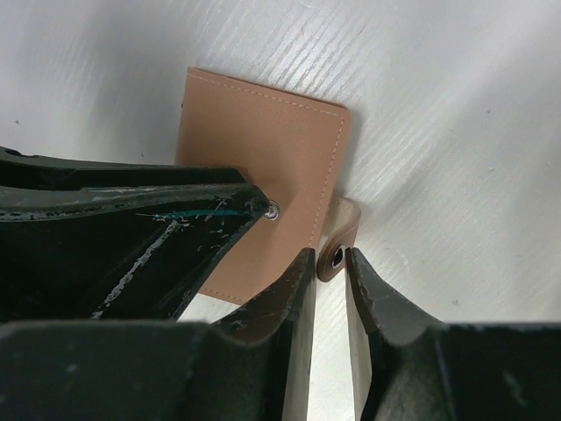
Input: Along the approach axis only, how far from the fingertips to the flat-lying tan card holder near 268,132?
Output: 1.9 in
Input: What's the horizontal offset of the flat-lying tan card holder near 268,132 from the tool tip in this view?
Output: Left: 1.0 in
